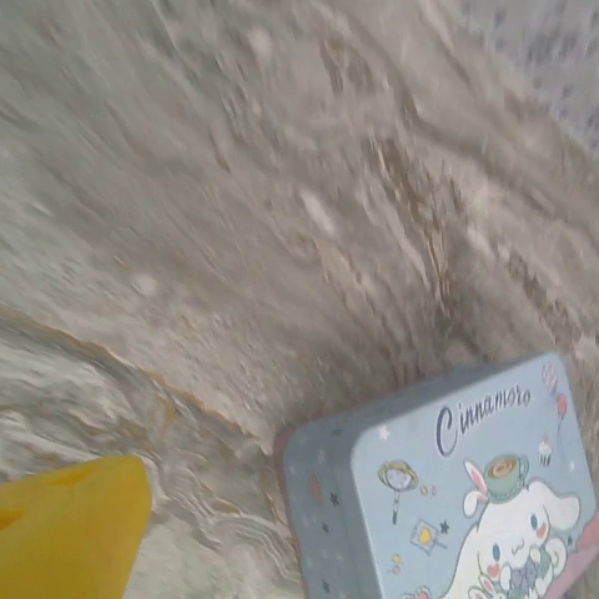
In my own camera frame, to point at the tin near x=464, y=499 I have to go down.
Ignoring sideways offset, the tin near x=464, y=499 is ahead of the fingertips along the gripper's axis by 103 mm.
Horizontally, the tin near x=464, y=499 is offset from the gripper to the right.
